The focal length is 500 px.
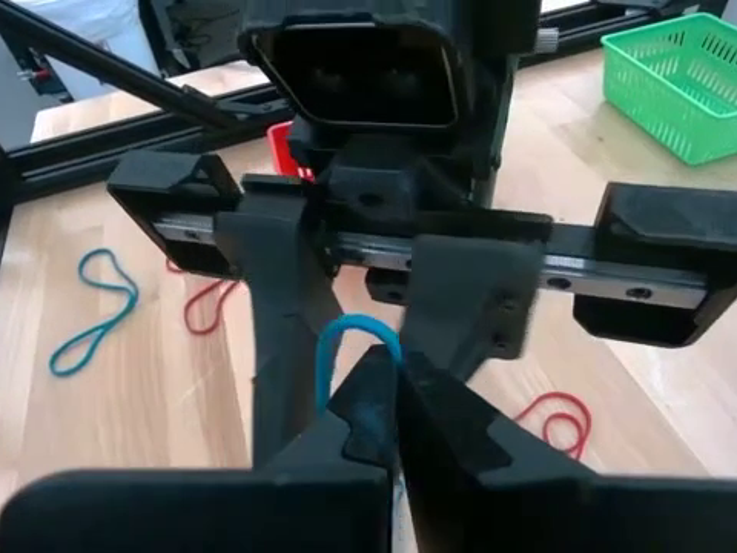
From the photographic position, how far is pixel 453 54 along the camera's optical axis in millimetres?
109

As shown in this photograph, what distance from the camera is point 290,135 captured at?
151 mm

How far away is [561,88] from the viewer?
1.713 ft

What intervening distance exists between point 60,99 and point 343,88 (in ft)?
8.198

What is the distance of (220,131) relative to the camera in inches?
19.50

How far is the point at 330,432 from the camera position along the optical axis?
0.218 feet

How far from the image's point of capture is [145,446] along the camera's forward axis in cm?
30.0

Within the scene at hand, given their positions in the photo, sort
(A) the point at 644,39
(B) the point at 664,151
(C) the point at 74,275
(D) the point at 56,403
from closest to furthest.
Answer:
(D) the point at 56,403
(C) the point at 74,275
(B) the point at 664,151
(A) the point at 644,39

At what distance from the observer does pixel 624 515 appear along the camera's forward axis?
36mm

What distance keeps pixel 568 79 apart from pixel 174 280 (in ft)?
1.464

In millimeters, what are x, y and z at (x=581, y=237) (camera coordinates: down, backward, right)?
(-11, -138, 58)

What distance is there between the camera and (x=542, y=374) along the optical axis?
31.1cm

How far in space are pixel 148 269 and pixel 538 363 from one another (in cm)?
30.5

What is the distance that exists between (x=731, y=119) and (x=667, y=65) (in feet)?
0.495

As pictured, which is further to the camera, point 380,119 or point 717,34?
point 717,34

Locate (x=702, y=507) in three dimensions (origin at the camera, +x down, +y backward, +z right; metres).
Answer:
(0.017, -0.036, 0.024)

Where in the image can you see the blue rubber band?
(353, 341)

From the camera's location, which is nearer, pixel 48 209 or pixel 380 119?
pixel 380 119
